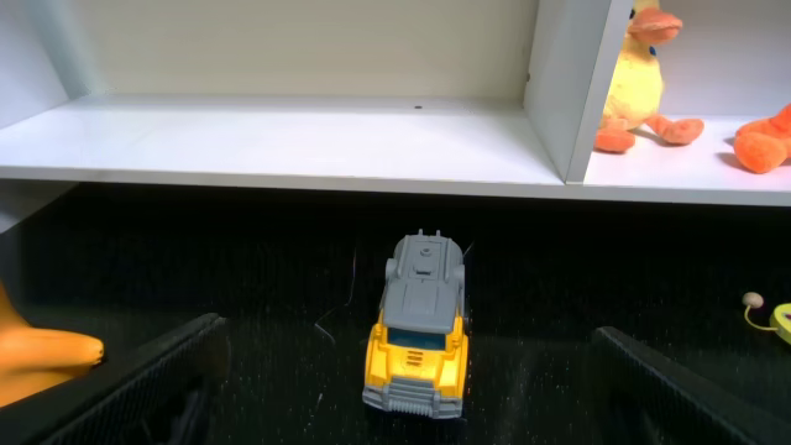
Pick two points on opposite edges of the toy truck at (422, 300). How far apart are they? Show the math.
Physical size ≈ 10.9 cm
Edge pixels: (411, 413), (429, 236)
Apparent size = √((429 − 411)² + (413 − 236)²) = 178 px
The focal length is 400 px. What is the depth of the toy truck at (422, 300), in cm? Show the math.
Distance from the camera = focal length × physical size ÷ apparent size = 400 × 10.9 ÷ 178 = 24.5 cm
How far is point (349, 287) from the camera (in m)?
0.338
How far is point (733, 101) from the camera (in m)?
0.393
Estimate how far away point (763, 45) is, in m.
0.368
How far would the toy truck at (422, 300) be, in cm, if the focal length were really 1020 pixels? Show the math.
Distance from the camera = focal length × physical size ÷ apparent size = 1020 × 10.9 ÷ 178 = 62.5 cm
